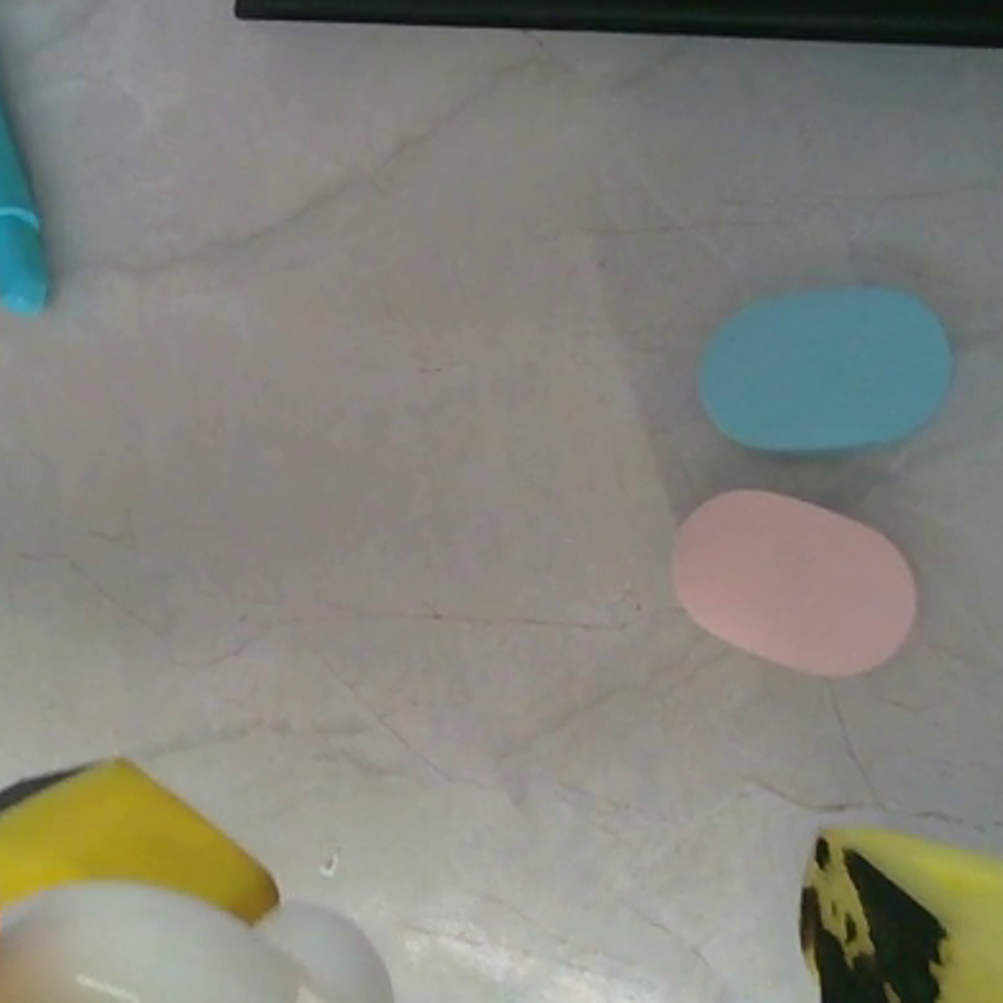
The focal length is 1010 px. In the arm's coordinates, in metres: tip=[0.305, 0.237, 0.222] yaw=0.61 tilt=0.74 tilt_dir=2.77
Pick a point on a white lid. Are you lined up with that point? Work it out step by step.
White lid: at (124, 1001)
Going straight down, the gripper lands at: (736, 720)
Gap right in the image ≈ -0.024 m
Gap up in the image ≈ -0.011 m
Image right, in the arm's axes = (cos(yaw), sin(yaw)) = (cos(0.61), sin(0.61)) = (0.820, 0.573)
Image up, in the arm's axes = (-sin(yaw), cos(yaw)) = (-0.573, 0.820)
Move = gap right · image right + gap up · image up = -0.024 · (0.820, 0.573) + (-0.011) · (-0.573, 0.820) = (-0.013, -0.023) m
Goal = tip + move = (0.305, 0.237) + (-0.013, -0.023) = (0.292, 0.214) m
Length of the move = √((-0.013)² + (-0.023)²) = 0.026 m
Lined up (within 0.02 m)? 0.026 ≥ 0.02, so no
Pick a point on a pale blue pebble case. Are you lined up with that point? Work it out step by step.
Pale blue pebble case: at (825, 372)
Going straight down, the gripper lands at: (736, 720)
Gap right in the image ≈ 0.030 m
Gap up in the image ≈ 0.089 m
Image right, in the arm's axes = (cos(yaw), sin(yaw)) = (cos(0.61), sin(0.61)) = (0.820, 0.573)
Image up, in the arm's axes = (-sin(yaw), cos(yaw)) = (-0.573, 0.820)
Move = gap right · image right + gap up · image up = 0.030 · (0.820, 0.573) + 0.089 · (-0.573, 0.820) = (-0.026, 0.090) m
Goal = tip + move = (0.305, 0.237) + (-0.026, 0.090) = (0.279, 0.327) m
Length of the move = √((-0.026)² + 0.090²) = 0.094 m
Lined up (within 0.02 m)? 0.094 ≥ 0.02, so no
